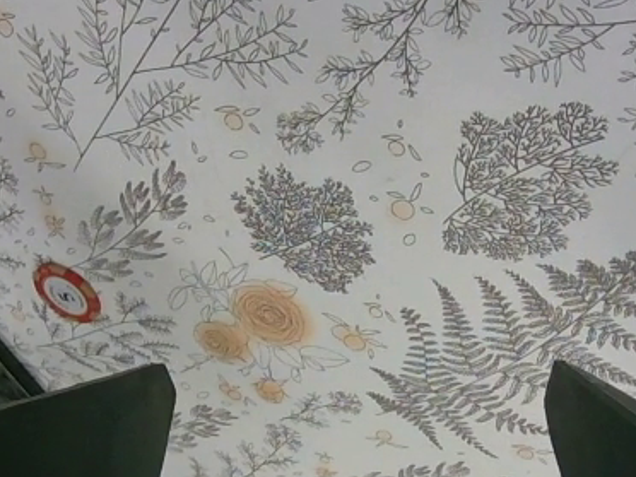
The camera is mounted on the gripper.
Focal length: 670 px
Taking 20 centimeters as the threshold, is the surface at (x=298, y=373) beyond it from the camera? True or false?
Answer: true
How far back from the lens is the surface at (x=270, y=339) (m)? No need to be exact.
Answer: 0.33 meters
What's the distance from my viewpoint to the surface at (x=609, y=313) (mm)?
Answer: 246 millimeters
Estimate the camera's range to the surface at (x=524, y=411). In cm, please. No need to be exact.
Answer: 29 centimeters
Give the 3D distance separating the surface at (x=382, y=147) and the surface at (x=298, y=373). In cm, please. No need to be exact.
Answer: 14 centimeters
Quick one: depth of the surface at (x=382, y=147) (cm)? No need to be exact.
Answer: 24 centimeters
